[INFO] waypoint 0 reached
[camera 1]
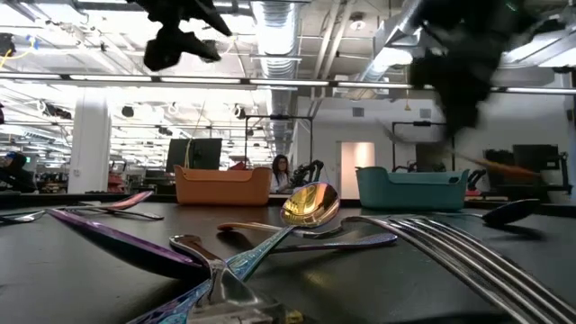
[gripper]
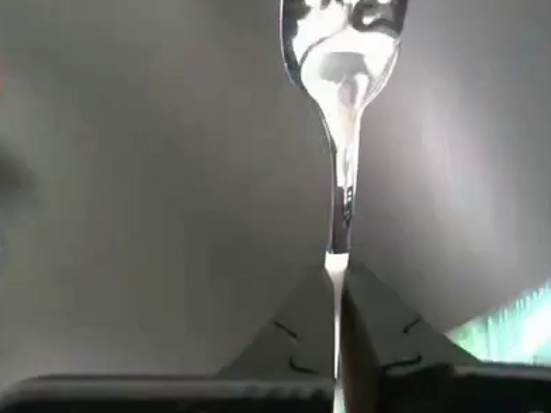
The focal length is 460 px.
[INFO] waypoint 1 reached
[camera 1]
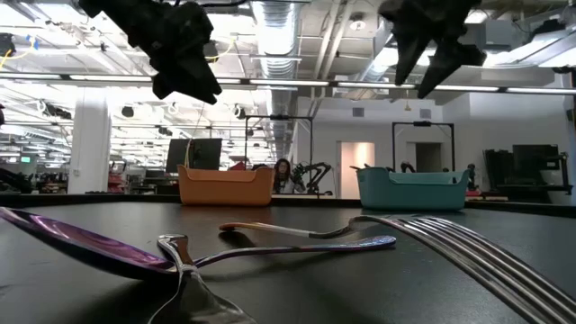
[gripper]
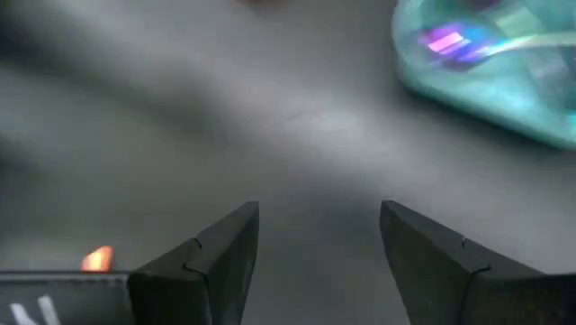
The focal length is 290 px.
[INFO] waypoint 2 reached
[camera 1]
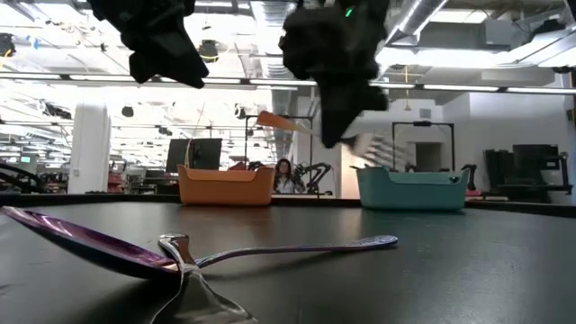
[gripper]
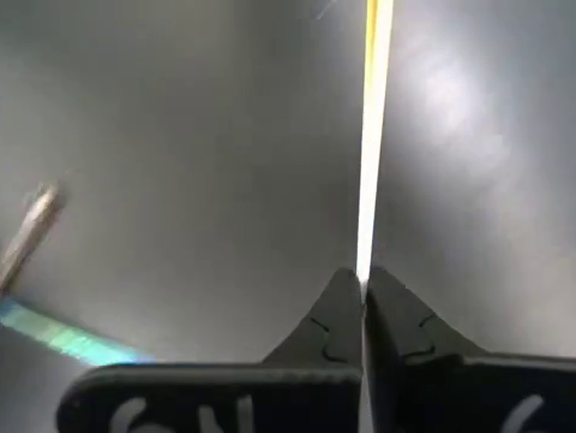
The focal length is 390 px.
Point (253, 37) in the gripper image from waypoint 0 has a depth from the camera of 9 in.
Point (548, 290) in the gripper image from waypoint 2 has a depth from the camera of 7 in.
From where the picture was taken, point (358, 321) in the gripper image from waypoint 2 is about 3 in away.
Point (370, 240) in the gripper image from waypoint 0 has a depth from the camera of 8 in.
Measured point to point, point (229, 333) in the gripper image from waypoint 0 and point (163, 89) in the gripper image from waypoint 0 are 5 in apart.
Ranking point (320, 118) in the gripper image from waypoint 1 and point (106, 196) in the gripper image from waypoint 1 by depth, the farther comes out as point (106, 196) in the gripper image from waypoint 1.
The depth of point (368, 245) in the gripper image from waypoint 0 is 8 in.
